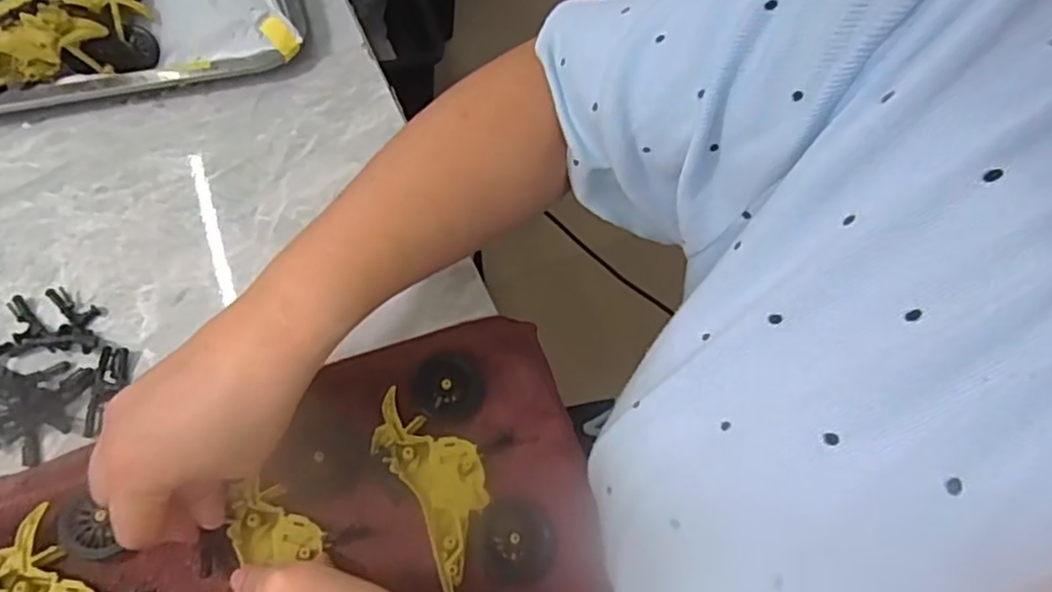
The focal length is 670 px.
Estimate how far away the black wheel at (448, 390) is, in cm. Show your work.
Endpoints: (410, 386), (485, 386)
Actual span ≈ 4.0 cm
Span in the image = 485 - 410 = 75 px
Depth = focal length · actual span / span in the image = 670 · 4.0 / 75 = 35.7 cm
